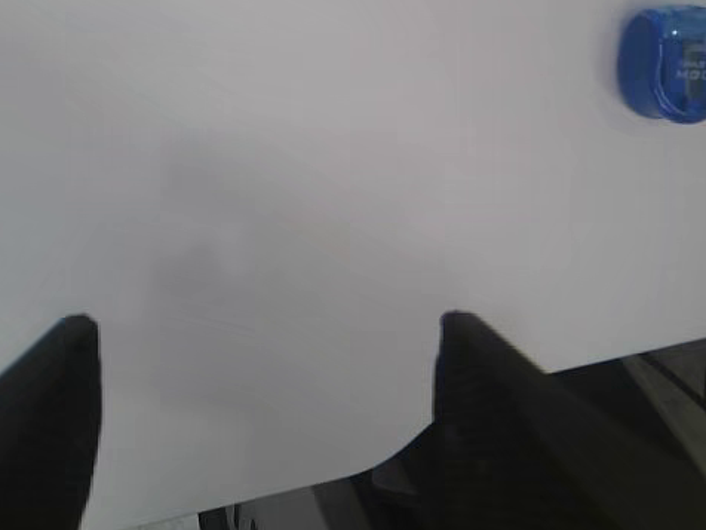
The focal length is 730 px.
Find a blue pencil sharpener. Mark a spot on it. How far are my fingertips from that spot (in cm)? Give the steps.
Where the fingertips would meet: at (269, 367), depth ≈ 12.0 cm
Blue pencil sharpener: at (675, 46), depth ≈ 24.4 cm
Forward = object depth - fingertip depth = 24.4 - 12.0 = 12.4 cm
Right of the fingertips ≈ 13.7 cm
Down from the fingertips ≈ -7.4 cm
Total distance = sqrt(forward^2 + right^2 + down^2) = sqrt(12.4^2 + 13.7^2 + (-7.4)^2) = 19.9 cm
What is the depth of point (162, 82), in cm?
23.8
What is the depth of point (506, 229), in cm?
27.1
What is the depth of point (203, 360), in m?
0.262
